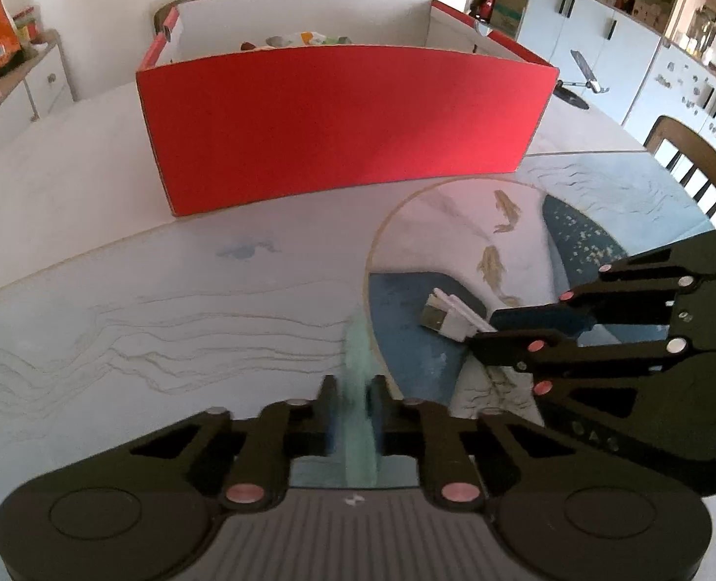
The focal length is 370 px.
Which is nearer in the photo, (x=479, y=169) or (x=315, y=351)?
(x=315, y=351)

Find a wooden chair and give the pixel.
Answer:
(701, 167)

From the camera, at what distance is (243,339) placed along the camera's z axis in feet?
0.591

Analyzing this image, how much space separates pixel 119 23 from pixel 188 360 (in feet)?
3.447

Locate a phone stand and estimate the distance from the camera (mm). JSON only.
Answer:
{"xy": [588, 75], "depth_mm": 414}

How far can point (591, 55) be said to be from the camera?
1.506 metres

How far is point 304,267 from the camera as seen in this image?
0.210 m

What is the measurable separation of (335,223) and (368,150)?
53 mm

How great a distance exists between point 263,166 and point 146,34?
95.7 cm

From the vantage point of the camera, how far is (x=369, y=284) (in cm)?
20.7

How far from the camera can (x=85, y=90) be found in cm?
72.8

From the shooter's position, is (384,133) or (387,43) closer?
(384,133)

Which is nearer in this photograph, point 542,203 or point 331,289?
point 331,289

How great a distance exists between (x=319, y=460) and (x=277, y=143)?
0.173 metres

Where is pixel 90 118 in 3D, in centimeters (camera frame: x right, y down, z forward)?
(-30.2, -19.7, 30.0)

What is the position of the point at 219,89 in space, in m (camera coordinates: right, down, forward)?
(-0.070, -0.104, 0.159)

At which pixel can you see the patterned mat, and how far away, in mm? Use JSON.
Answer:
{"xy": [161, 324], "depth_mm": 178}

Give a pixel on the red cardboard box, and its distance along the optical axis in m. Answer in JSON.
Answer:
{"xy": [347, 123], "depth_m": 0.205}

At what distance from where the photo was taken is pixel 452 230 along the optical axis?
0.791ft

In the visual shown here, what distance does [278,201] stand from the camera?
23.9 centimetres

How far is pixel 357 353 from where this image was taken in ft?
0.573
